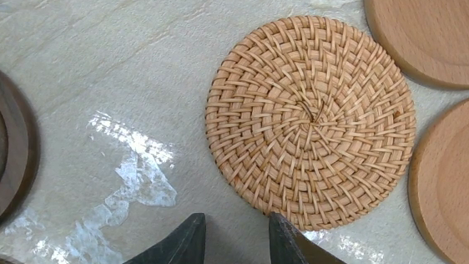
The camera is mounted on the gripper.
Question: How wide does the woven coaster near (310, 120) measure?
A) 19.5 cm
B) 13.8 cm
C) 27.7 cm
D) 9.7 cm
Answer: D

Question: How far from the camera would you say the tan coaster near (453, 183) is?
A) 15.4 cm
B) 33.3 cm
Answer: A

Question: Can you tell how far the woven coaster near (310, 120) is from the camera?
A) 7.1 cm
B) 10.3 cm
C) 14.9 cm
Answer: C

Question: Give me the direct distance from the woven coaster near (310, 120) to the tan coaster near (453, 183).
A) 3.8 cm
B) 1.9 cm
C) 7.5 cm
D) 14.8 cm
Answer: C

